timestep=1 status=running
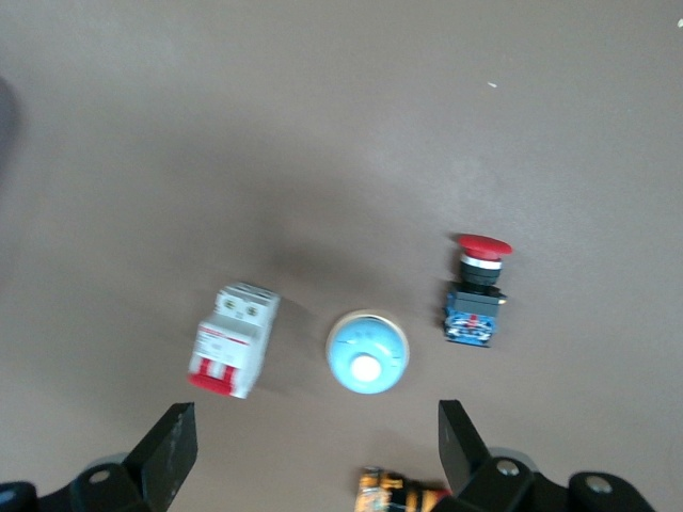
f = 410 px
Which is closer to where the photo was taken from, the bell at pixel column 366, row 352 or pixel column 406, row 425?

The bell at pixel column 366, row 352.

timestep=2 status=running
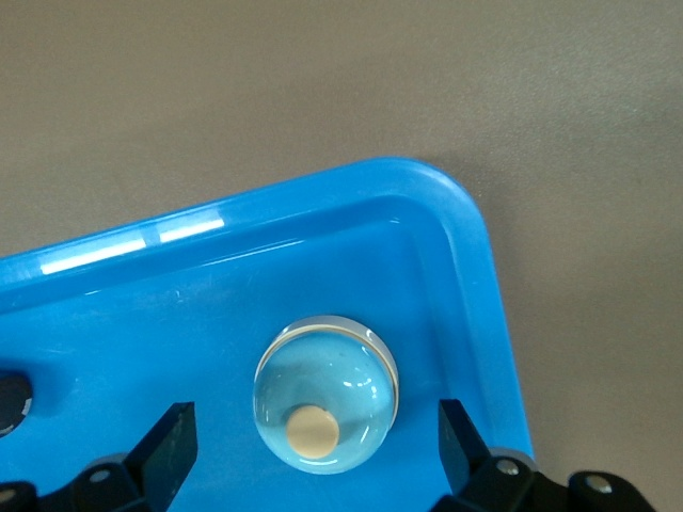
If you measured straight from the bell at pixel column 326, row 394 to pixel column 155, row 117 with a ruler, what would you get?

Approx. 14.5 centimetres.

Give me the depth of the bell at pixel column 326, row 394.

Approx. 15.4 centimetres.

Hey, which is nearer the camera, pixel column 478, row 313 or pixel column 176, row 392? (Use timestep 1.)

Pixel column 478, row 313.

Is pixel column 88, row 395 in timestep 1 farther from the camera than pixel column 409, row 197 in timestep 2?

Yes.

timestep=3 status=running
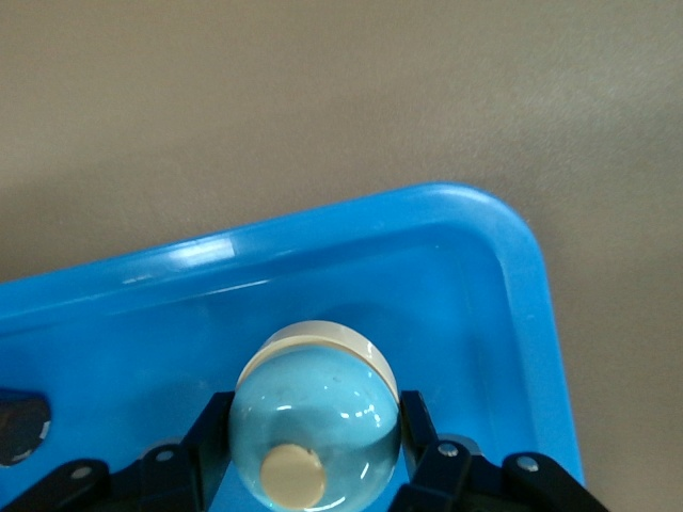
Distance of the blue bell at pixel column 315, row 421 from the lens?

Approx. 12.1 centimetres.

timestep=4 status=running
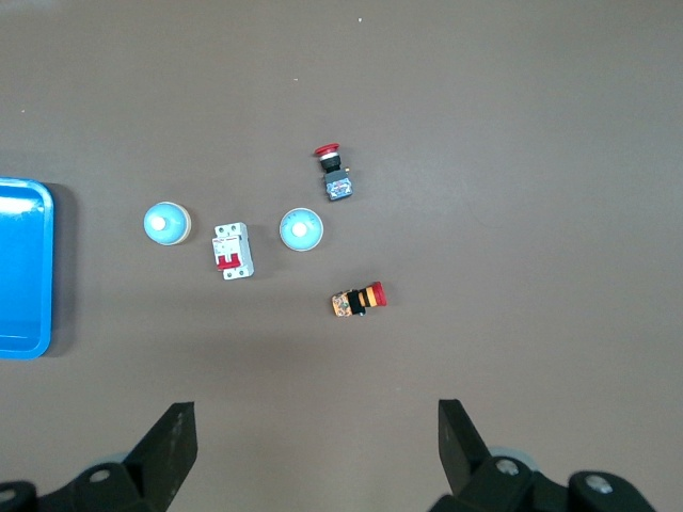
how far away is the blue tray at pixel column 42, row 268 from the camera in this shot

Approx. 61.9 centimetres.

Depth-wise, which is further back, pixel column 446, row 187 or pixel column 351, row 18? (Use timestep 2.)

Pixel column 351, row 18.

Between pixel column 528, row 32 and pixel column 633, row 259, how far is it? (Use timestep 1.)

Approx. 18.4 centimetres.

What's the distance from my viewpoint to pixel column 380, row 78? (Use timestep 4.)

Approx. 61.0 centimetres.

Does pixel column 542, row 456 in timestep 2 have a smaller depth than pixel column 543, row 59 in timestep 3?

No.

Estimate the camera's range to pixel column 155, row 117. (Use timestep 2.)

Approx. 18.9 centimetres.

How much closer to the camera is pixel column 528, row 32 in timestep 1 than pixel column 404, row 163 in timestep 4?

32.9 centimetres.

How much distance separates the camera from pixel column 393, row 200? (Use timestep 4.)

Approx. 62.3 centimetres.

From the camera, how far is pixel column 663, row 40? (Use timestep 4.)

Approx. 61.1 centimetres.

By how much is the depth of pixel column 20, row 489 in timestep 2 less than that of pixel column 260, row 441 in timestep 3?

2.5 centimetres.

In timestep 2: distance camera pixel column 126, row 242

Approx. 15.9 centimetres.

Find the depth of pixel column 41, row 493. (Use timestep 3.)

Approx. 9.6 centimetres.

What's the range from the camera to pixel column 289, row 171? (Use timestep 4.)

Approx. 61.8 centimetres.

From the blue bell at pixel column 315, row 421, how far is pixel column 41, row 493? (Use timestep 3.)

Approx. 6.7 centimetres.

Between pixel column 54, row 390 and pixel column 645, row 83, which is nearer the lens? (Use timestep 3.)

Pixel column 645, row 83.

